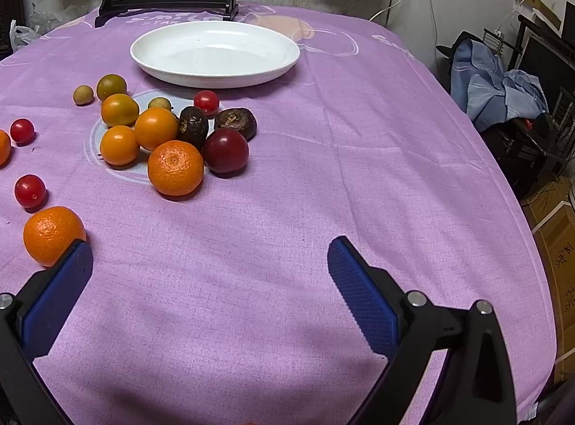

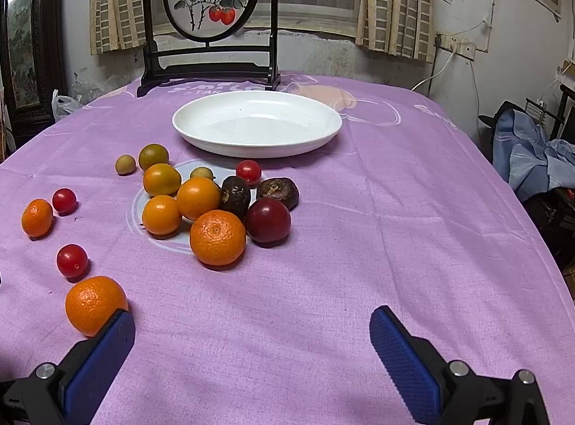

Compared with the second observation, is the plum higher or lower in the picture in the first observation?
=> higher
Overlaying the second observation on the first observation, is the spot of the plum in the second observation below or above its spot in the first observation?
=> below
